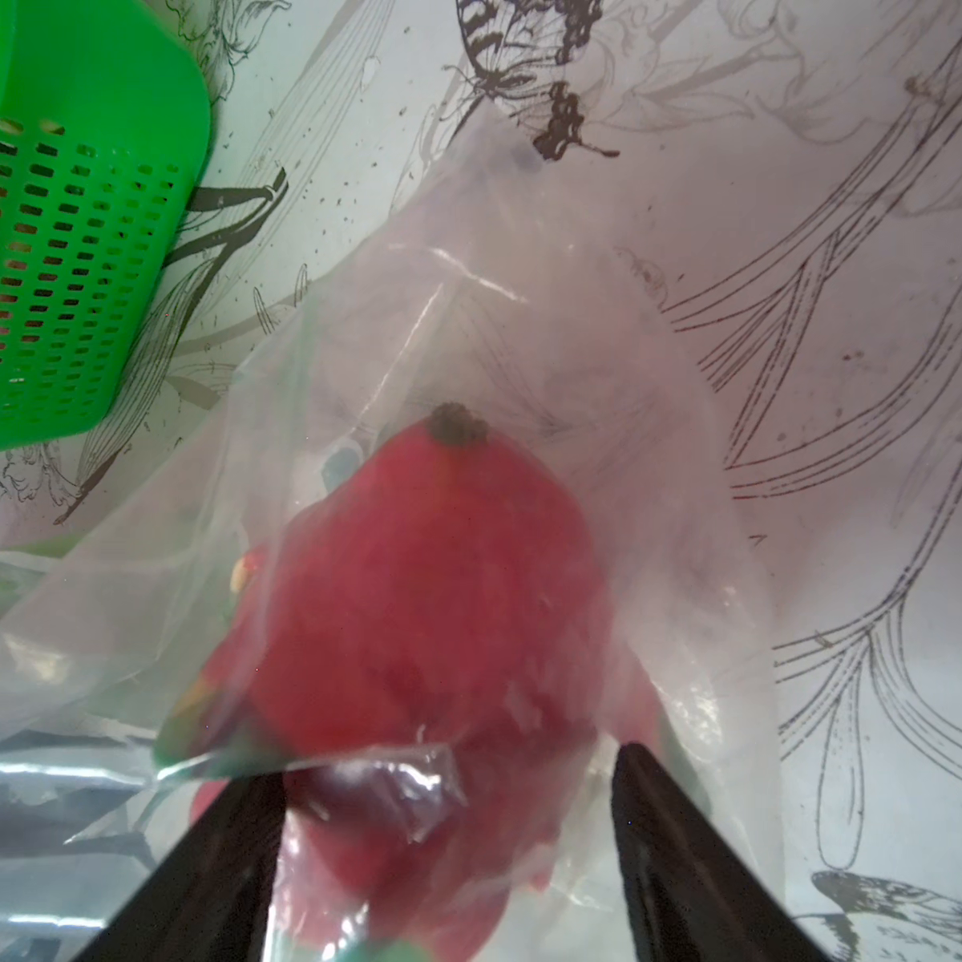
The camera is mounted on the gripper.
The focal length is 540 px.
Aligning the claw with the green basket at x=23, y=248 in the gripper's frame takes 6 inches to the left and 3 inches up.
The forward offset of the green basket at x=23, y=248 from the gripper's fingertips along the gripper's axis is 6 inches.
